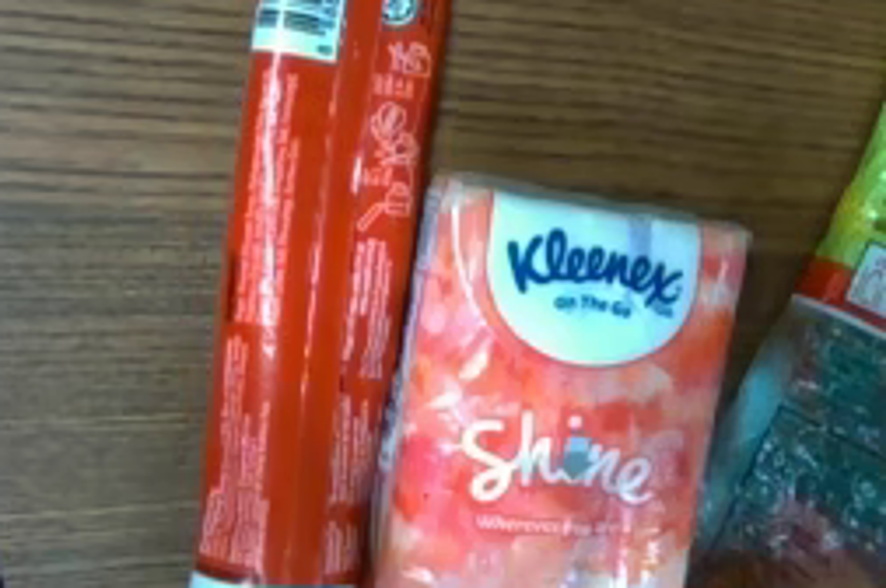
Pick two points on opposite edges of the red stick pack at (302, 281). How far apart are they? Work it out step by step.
Actual span: about 2.9 cm
Edge pixels: (222, 272), (403, 294)
Span in pixels = sqrt((403 - 222)^2 + (294 - 272)^2) = 182 px
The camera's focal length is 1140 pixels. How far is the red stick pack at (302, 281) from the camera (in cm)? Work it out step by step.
Distance from the camera = focal length * actual span / span in pixels = 1140 * 2.9 / 182 = 18.2 cm
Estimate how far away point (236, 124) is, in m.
0.187
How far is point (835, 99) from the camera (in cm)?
23.0
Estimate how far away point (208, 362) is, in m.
0.188
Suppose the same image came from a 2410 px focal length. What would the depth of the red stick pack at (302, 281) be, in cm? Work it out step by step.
Distance from the camera = focal length * actual span / span in pixels = 2410 * 2.9 / 182 = 38.4 cm
